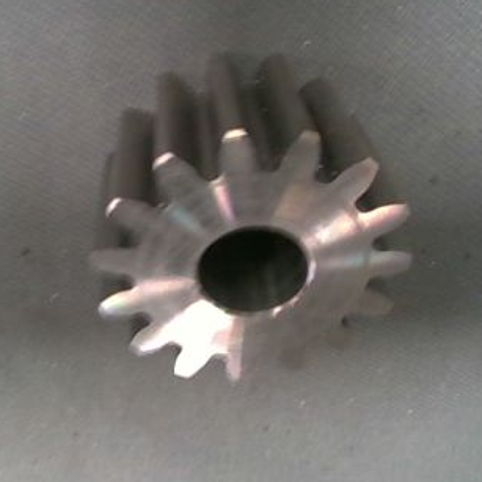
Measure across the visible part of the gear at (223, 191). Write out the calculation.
Physical size ~ 4.3 cm
Endpoints: (172, 76), (293, 349)
Size in the image = sqrt((293 - 172)**2 + (349 - 76)**2) = 299 px
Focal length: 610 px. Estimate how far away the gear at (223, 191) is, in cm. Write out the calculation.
Distance = focal length * physical size / size in the image = 610 * 4.3 / 299 = 8.8 cm
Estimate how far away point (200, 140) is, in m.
0.079
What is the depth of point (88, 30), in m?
0.086
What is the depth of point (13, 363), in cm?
12.0
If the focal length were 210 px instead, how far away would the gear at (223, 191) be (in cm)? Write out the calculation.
Distance = focal length * physical size / size in the image = 210 * 4.3 / 299 = 3.0 cm
